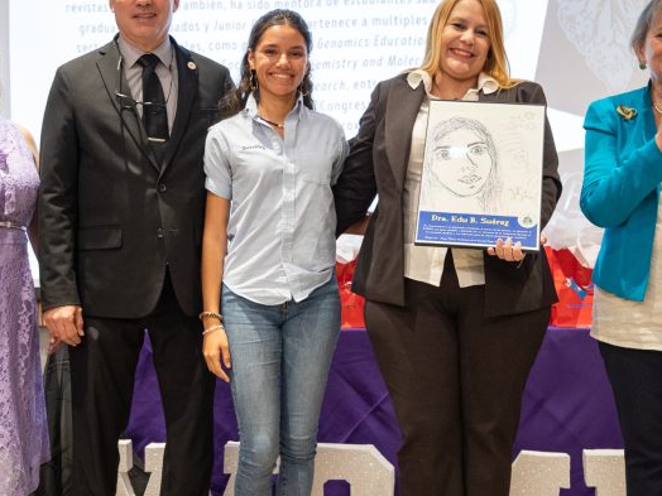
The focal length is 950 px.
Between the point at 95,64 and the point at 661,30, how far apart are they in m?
1.43

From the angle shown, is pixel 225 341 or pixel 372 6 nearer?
pixel 225 341

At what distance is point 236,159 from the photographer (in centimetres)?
245

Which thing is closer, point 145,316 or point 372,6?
point 145,316

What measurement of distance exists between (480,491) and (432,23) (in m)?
1.19

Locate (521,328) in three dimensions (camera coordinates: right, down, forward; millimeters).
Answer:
(471, 201, 2366)

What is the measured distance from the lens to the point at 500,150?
7.65 ft

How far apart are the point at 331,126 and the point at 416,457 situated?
900 millimetres

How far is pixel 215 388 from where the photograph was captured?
2810mm

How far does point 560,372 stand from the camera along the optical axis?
296 cm

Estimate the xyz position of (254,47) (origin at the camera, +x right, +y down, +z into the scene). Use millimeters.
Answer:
(-199, -523, 2492)

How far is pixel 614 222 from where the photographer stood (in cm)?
234

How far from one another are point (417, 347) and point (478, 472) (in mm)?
360

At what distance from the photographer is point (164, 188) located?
98.4 inches

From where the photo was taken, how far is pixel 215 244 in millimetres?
2477

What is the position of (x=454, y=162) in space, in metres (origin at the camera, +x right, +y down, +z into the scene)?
(0.30, -0.21, 2.32)

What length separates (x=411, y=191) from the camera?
2.41m

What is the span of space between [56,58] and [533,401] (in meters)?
2.21

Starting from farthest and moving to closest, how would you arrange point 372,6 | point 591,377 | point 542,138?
point 372,6, point 591,377, point 542,138

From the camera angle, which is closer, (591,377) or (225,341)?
(225,341)

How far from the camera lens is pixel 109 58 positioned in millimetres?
2545

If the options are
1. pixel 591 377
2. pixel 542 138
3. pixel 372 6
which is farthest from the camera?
pixel 372 6

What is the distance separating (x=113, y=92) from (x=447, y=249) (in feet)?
3.16
